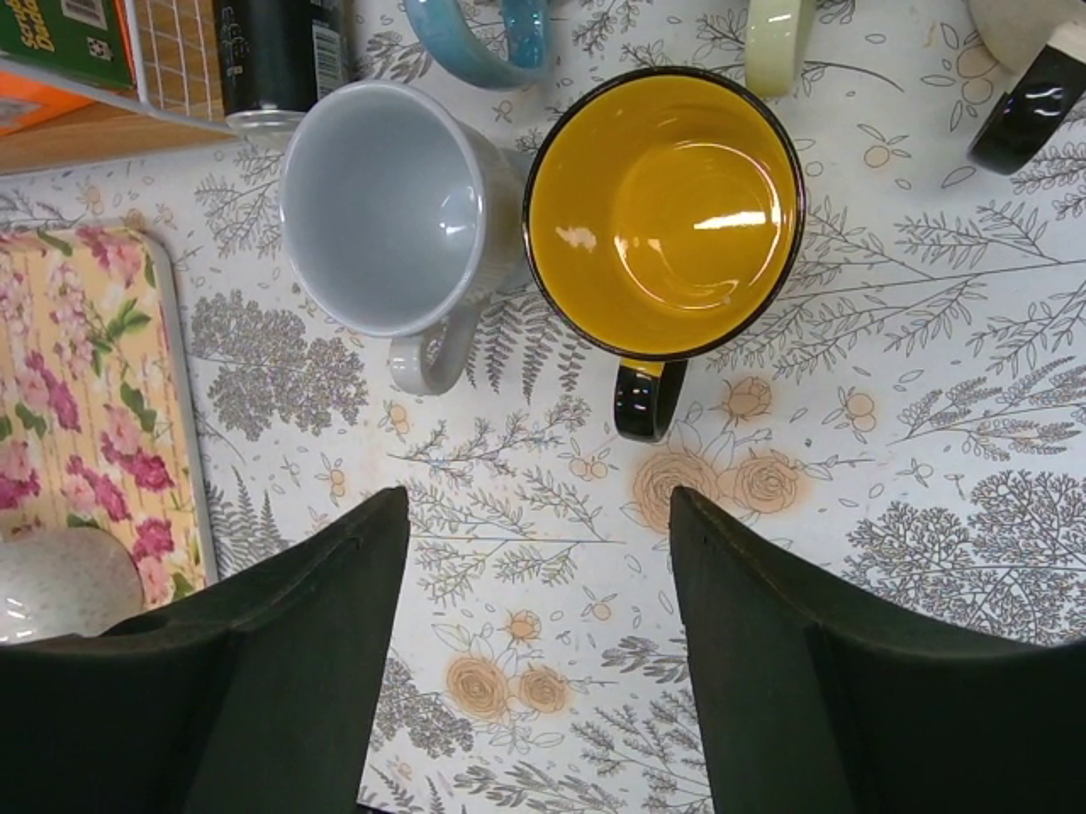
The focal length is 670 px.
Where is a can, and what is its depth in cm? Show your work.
Pixel: (280, 46)
Endpoints: (221, 75), (345, 71)
Apparent span = √((345 - 221)² + (75 - 71)²) = 124 px
Physical span ≈ 5.3 cm
Depth = focal length × physical span / apparent span = 670 × 5.3 / 124 = 28.6 cm
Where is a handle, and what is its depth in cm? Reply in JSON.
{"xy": [647, 389], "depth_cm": 22.7}
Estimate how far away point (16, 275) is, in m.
0.45
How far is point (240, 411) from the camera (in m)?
0.41
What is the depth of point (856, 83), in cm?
25.0
